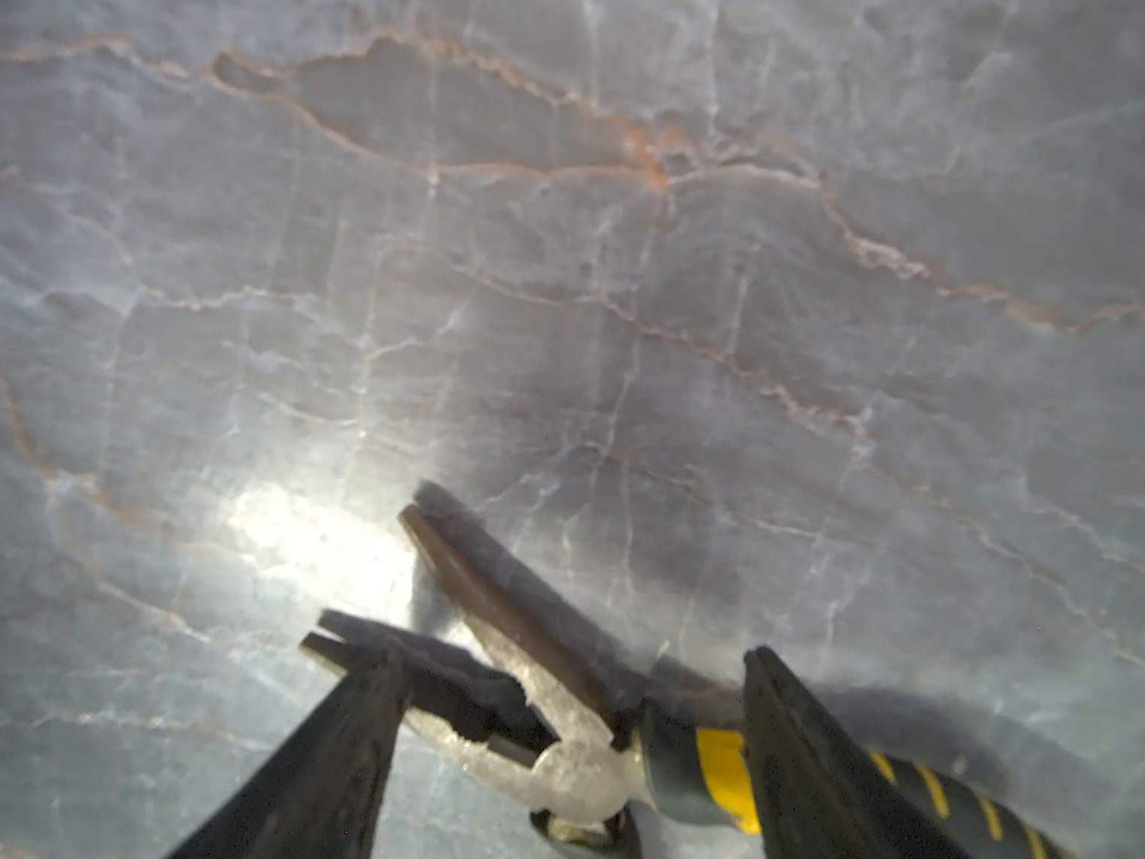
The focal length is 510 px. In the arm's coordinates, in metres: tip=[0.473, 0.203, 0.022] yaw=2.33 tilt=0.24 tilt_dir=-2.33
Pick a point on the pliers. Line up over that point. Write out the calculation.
Pliers: at (522, 718)
Spot straight below the gripper: (567, 655)
Error right in the picture: about -0.009 m
Error up in the picture: about -0.017 m
Picture right, in the arm's axes = (cos(yaw), sin(yaw)) = (cos(2.33), sin(2.33)) = (-0.688, 0.725)
Picture up, in the arm's axes = (-sin(yaw), cos(yaw)) = (-0.725, -0.688)
Move = error right * picture right + error up * picture up = -0.009 * (-0.688, 0.725) + (-0.017) * (-0.725, -0.688) = (0.019, 0.005) m
New position = tip + move = (0.473, 0.203) + (0.019, 0.005) = (0.492, 0.208) m
Distance to move = sqrt(0.019^2 + 0.005^2) = 0.01965 m
Lined up already (within 0.02 m)? 0.01965 < 0.02, so yes
